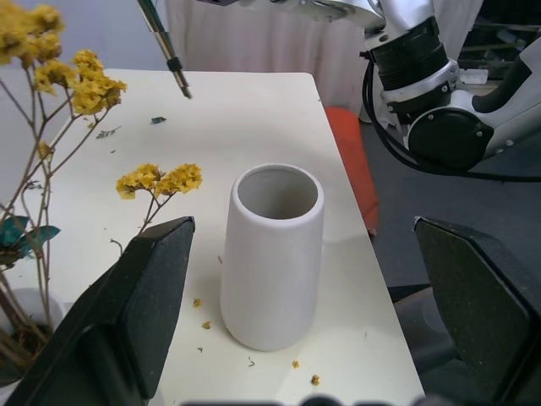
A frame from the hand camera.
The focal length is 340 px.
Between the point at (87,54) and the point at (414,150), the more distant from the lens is the point at (414,150).
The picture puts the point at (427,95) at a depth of 0.296 m.
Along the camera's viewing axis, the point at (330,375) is 0.263 m out.
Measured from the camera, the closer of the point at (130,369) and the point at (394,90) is the point at (130,369).
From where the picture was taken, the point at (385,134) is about 0.344 m away.
